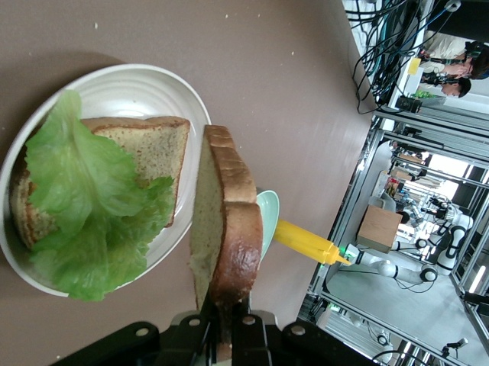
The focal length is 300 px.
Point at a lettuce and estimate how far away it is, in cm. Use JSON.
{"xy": [108, 216], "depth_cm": 22.2}
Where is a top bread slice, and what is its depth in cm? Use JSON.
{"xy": [226, 230], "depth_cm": 12.4}
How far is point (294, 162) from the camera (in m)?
0.653
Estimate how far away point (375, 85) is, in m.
1.118
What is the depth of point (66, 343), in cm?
28.3
